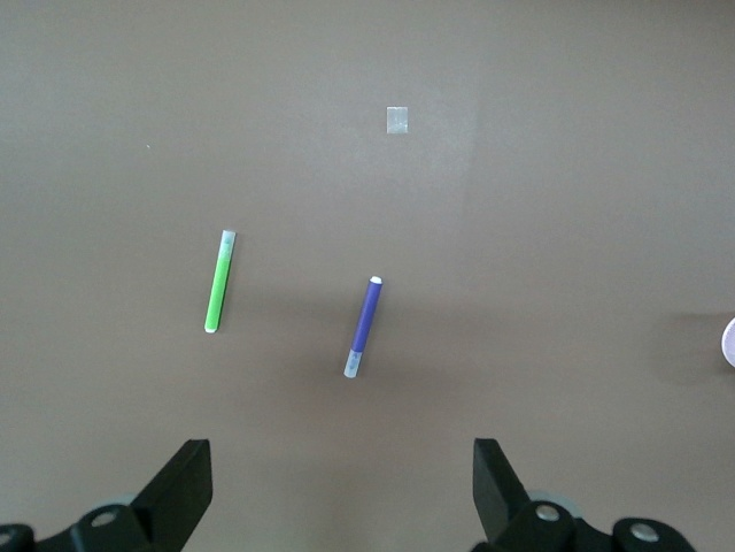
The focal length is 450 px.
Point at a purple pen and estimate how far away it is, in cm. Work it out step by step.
Position in the image: (376, 284)
Edges: (349, 378), (377, 276)
Span in the image = sqrt((377 - 349)^2 + (378 - 276)^2) = 106 px
Real span: about 13.6 cm
Distance = focal length * real span / span in the image = 450 * 13.6 / 106 = 57.7 cm
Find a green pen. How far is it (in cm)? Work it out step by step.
Position in the image: (227, 236)
Edges: (210, 333), (229, 231)
Span in the image = sqrt((229 - 210)^2 + (333 - 231)^2) = 104 px
Real span: about 13.2 cm
Distance = focal length * real span / span in the image = 450 * 13.2 / 104 = 57.1 cm
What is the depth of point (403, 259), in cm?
54.5
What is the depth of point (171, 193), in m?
0.546
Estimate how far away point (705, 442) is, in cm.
56.4
